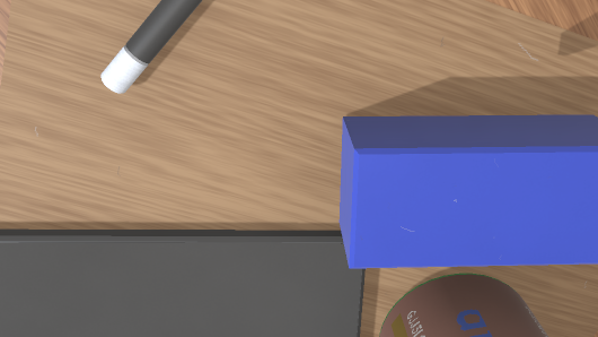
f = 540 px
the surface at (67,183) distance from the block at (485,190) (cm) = 15.0
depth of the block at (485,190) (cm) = 16.9
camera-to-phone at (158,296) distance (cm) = 21.3
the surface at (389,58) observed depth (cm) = 18.7
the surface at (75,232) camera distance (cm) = 20.6
